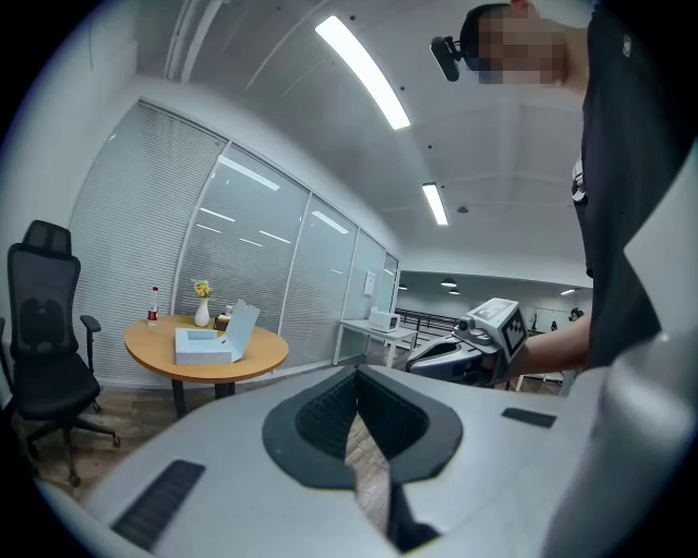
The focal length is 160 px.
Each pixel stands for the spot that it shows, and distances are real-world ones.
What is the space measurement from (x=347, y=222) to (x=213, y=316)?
2.21 meters

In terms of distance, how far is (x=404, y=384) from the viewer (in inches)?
3.10

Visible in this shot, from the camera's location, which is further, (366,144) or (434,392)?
(366,144)

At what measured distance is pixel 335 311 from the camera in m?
2.49

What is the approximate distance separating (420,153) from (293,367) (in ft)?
11.96

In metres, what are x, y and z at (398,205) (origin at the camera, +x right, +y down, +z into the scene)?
(1.066, -1.640, 3.336)

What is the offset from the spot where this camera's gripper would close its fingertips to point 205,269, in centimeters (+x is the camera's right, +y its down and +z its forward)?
(-126.7, -14.2, 104.6)

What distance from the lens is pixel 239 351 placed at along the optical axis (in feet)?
2.19

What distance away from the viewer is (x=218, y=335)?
855 mm

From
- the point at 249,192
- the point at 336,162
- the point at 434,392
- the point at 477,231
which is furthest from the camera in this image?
the point at 477,231

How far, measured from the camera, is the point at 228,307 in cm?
111.1

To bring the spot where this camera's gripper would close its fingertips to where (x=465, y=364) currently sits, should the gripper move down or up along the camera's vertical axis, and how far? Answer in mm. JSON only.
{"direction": "down", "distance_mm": 63}

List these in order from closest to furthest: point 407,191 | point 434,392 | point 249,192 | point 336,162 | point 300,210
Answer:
1. point 434,392
2. point 249,192
3. point 300,210
4. point 336,162
5. point 407,191

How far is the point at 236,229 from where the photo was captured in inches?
52.68

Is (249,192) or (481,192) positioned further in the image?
(481,192)

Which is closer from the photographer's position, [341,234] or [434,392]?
[434,392]

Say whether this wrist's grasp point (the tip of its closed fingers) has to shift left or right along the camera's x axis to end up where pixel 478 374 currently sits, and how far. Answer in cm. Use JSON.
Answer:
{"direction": "right", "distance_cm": 18.3}

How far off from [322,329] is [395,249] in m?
2.76

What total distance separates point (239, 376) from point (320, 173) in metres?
2.44

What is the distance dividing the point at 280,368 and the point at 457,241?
176.74 inches

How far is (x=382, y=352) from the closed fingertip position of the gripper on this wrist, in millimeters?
3796

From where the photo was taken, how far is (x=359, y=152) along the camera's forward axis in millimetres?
2175

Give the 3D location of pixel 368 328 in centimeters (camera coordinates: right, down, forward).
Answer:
(25.2, 68.2, 222.3)

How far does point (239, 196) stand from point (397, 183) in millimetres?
2633

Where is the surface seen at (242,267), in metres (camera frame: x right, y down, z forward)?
(-1.040, -0.120, 1.421)

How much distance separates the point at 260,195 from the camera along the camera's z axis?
1472 millimetres

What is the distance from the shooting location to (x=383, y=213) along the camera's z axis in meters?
3.47
